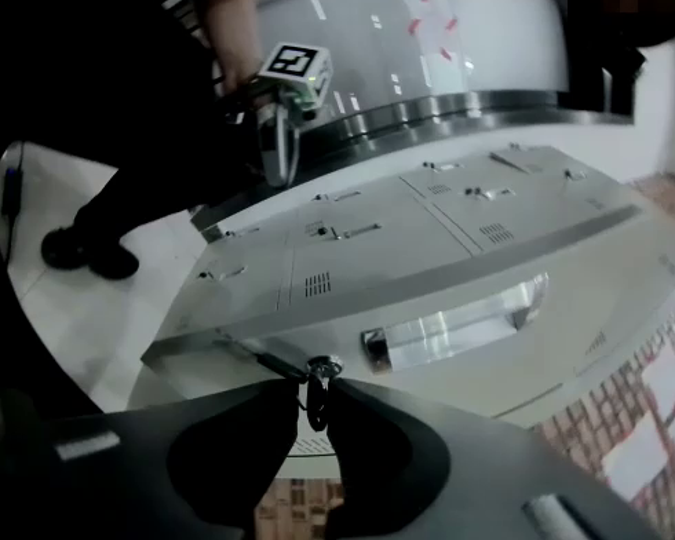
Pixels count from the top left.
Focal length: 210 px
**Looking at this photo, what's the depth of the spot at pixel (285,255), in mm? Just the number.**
631

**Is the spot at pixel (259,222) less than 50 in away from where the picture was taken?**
yes

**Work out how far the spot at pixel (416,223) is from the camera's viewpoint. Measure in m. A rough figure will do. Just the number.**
0.55

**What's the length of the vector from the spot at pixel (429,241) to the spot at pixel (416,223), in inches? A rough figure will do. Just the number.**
3

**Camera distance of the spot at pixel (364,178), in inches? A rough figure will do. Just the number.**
33

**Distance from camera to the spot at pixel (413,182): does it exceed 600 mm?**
yes

